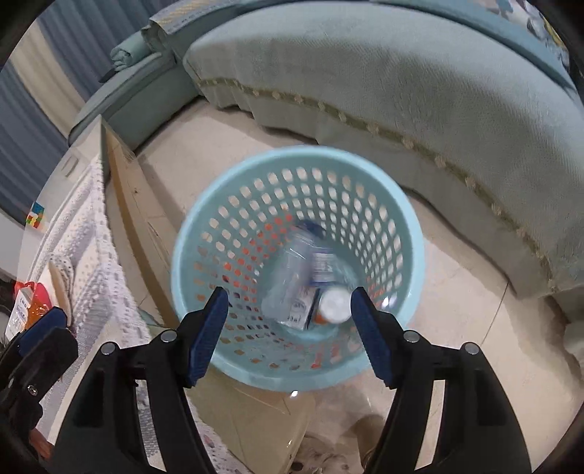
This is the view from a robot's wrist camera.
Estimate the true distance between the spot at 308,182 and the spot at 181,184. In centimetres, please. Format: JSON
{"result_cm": 68.9}

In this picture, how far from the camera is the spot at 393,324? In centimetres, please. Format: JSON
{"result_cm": 8.2}

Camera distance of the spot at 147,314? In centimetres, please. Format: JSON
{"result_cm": 16.5}

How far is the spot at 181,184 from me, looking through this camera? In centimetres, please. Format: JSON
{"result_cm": 79.9}

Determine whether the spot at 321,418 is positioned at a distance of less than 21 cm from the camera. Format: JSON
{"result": false}

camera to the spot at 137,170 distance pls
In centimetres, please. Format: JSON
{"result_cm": 68.5}

